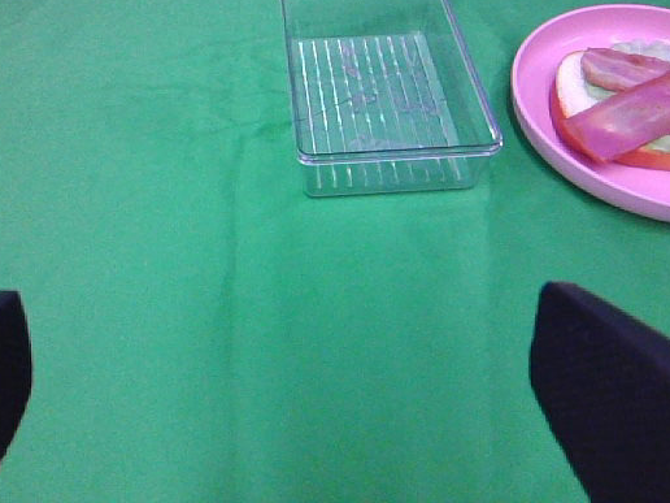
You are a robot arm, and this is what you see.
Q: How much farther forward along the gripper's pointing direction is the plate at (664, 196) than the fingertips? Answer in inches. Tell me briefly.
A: About 11.6 in along the axis.
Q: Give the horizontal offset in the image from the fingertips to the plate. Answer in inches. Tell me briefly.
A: Roughly 10.4 in to the right for the plate.
